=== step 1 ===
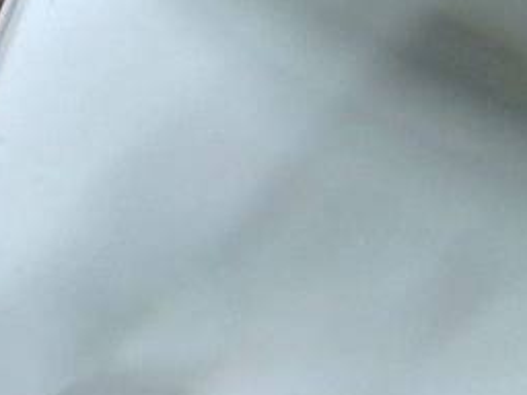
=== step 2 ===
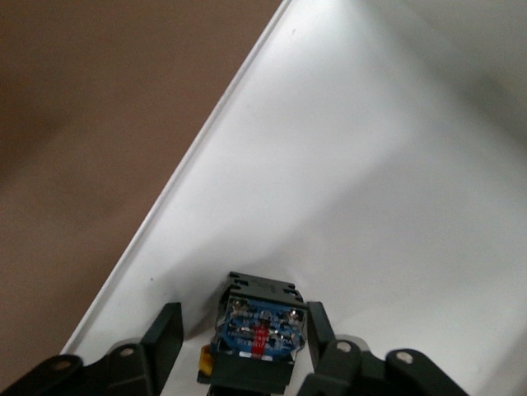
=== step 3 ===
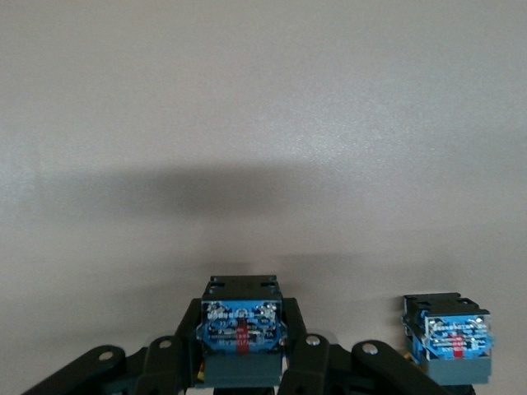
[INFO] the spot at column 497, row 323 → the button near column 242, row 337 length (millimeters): 159
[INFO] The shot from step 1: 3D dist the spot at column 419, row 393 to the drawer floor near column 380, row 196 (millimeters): 60
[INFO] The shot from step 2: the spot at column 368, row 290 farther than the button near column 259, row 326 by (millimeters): 32
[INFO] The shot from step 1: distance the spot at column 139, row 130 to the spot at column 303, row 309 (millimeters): 69
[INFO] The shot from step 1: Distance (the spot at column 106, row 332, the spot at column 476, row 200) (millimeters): 112
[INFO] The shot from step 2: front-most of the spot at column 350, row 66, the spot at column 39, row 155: spot at column 350, row 66
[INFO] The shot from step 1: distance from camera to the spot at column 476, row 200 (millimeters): 243
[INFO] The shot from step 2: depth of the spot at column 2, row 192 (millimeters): 271
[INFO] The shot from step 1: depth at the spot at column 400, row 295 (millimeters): 238
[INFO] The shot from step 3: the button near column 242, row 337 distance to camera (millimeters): 129
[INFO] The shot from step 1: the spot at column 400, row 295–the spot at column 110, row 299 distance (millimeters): 84
